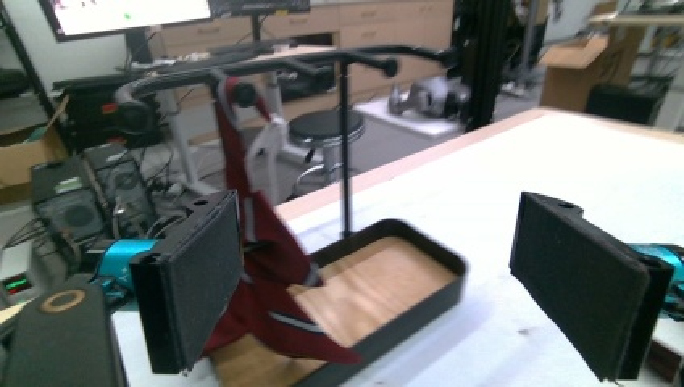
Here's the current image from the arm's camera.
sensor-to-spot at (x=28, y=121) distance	2.15 m
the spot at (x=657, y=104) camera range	1.66 m
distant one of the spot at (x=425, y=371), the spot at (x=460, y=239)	the spot at (x=460, y=239)
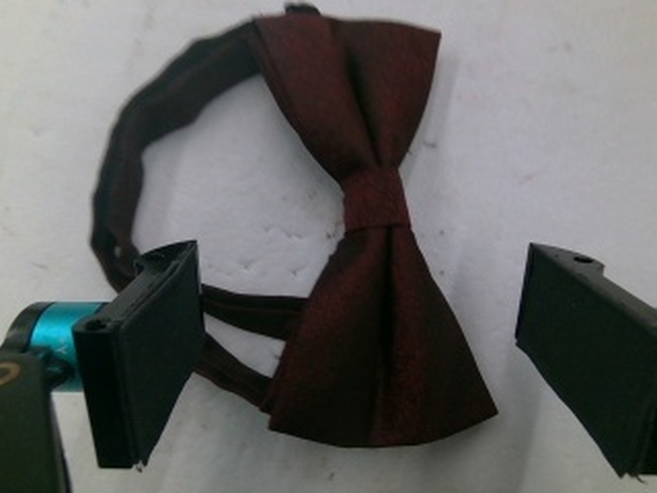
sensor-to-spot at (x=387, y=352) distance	0.11 m
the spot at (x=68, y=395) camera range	0.12 m
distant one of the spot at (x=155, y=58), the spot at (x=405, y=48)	the spot at (x=155, y=58)
